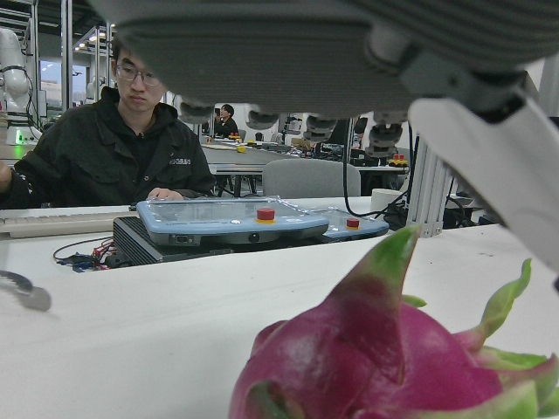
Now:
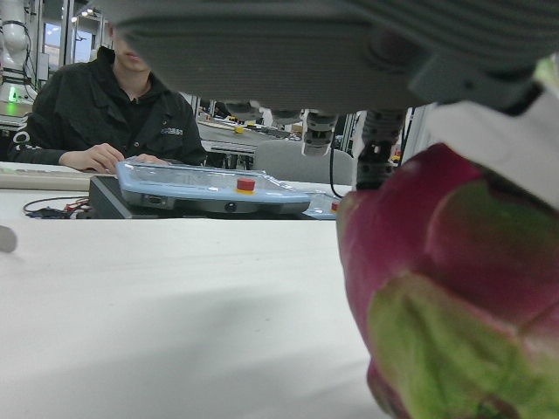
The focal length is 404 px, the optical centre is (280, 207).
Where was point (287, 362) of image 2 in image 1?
hidden
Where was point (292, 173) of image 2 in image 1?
[300, 189]
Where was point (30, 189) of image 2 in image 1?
[56, 235]
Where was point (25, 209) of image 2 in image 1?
[55, 256]
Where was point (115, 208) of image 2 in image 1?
[144, 249]
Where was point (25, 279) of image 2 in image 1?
[87, 338]
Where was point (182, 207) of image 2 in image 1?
[208, 242]
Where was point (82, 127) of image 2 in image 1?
[94, 167]
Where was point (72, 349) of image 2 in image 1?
[148, 406]
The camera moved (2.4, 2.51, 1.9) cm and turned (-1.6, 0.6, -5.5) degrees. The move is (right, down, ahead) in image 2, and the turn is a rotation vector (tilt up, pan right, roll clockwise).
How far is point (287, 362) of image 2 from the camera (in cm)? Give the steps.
Same point in image 1: hidden, so can't triangulate
Depth by eye ~ 25.1 cm
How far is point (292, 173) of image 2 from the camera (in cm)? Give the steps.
Same point in image 1: (300, 189)
Lens distortion: small
Without the rotation = (300, 189) rotated by (1.6, -0.6, 5.5) degrees = (298, 180)
Shift in y = 180 - 173 = 7 px, too small to triangulate
Depth by eye ~ 147.9 cm
